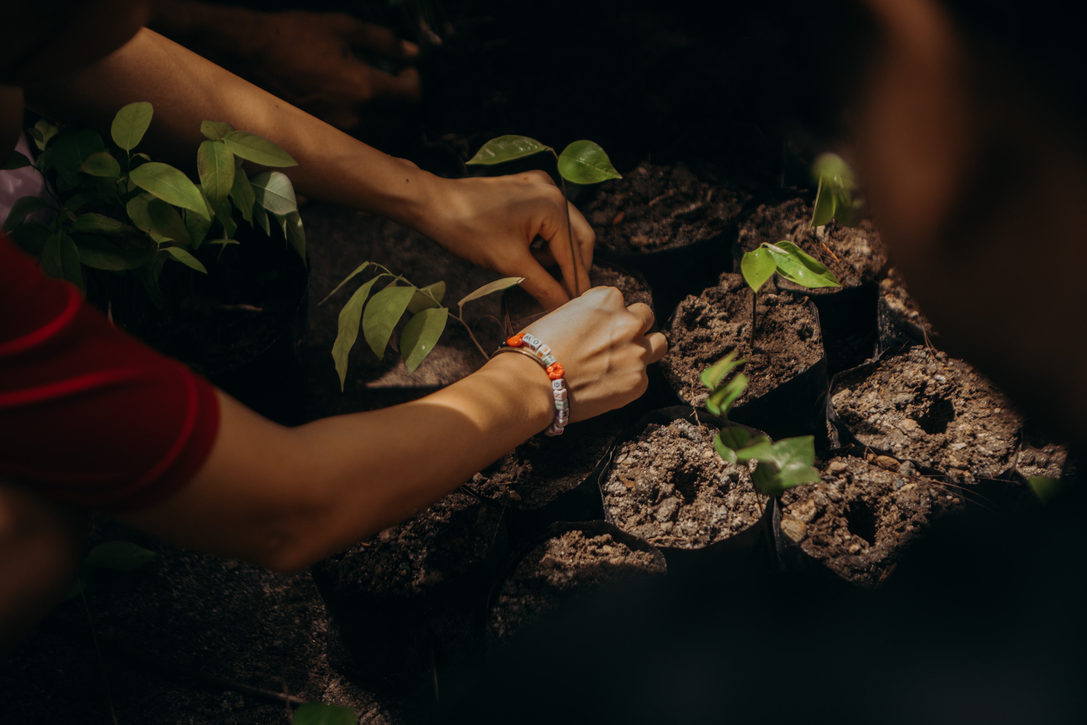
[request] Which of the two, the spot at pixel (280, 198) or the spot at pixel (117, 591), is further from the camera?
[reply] the spot at pixel (117, 591)
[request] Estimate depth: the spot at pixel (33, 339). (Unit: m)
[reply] 0.243 metres
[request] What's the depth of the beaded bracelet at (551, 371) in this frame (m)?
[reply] 0.427 metres
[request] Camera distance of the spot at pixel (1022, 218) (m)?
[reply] 0.229 metres
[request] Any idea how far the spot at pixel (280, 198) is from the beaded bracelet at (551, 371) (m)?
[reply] 0.206 metres
